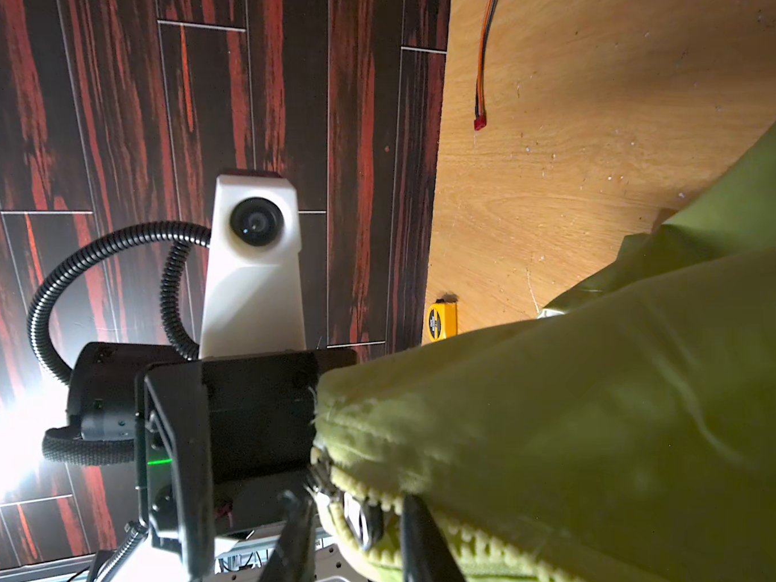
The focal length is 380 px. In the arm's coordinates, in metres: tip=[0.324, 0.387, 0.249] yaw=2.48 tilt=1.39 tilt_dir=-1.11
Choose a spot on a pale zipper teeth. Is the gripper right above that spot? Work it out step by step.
Pale zipper teeth: pixel (480, 544)
Where the gripper would land: (348, 518)
Error right in the picture ≈ 0.012 m
Error up in the picture ≈ -0.003 m
Picture right, in the arm's axes = (cos(yaw), sin(yaw)) = (cos(2.48), sin(2.48)) = (-0.789, 0.614)
Picture up, in the arm's axes = (-sin(yaw), cos(yaw)) = (-0.614, -0.789)
Move = error right * picture right + error up * picture up = 0.012 * (-0.789, 0.614) + (-0.003) * (-0.614, -0.789) = (-0.008, 0.010) m
New position = tip + move = (0.324, 0.387) + (-0.008, 0.010) = (0.316, 0.397) m
Length of the move = sqrt((-0.008)^2 + 0.010^2) = 0.013 m
Lined up (within 0.02 m)? 0.013 < 0.02, so yes
